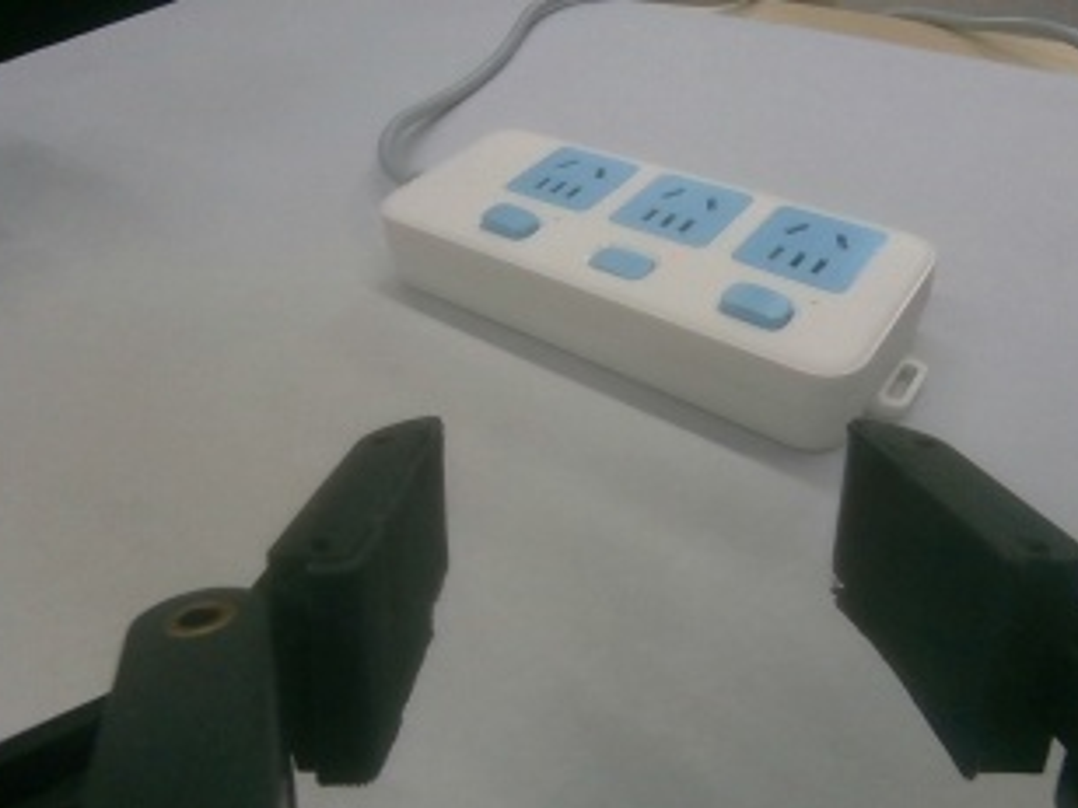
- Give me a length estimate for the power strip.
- About 16.5 cm.
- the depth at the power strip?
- About 21.2 cm.
